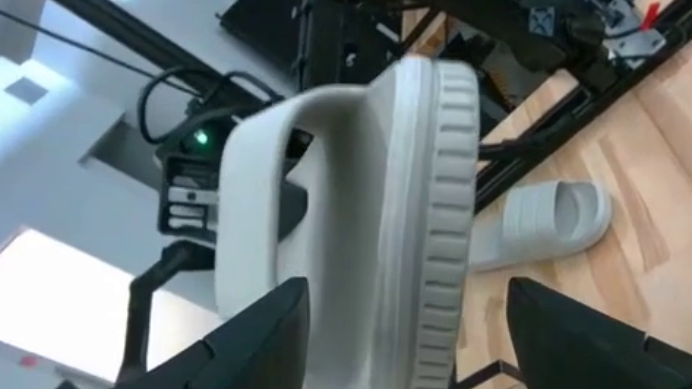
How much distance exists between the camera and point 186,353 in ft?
0.220

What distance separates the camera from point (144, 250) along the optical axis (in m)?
4.224

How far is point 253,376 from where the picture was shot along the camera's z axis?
0.217 ft

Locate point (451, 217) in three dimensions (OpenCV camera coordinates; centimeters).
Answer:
(2.2, 0.5, 9.9)

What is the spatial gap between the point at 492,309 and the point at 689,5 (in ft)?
1.589

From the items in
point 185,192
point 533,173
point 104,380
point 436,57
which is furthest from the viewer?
point 104,380

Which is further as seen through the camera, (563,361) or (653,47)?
(653,47)

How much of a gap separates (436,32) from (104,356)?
132.50 inches

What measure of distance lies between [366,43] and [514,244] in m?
1.570

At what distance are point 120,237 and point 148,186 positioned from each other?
0.639m

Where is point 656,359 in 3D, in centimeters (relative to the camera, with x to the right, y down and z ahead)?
(4.5, 2.4, 6.6)

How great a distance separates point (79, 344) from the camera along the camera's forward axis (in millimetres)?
3567

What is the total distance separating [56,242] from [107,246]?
365 millimetres

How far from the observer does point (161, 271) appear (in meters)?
0.795

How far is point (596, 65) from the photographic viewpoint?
0.643 metres

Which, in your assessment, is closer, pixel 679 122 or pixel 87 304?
pixel 679 122

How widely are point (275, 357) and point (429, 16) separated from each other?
6.232 ft

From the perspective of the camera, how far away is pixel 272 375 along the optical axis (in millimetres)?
74

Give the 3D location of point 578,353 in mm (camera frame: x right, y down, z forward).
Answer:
(38, 26, 75)

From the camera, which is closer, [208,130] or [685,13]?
[208,130]

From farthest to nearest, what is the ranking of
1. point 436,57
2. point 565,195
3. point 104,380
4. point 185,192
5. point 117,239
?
point 117,239 → point 104,380 → point 436,57 → point 565,195 → point 185,192

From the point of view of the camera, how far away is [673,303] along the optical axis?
433 millimetres

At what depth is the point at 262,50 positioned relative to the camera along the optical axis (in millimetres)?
4872
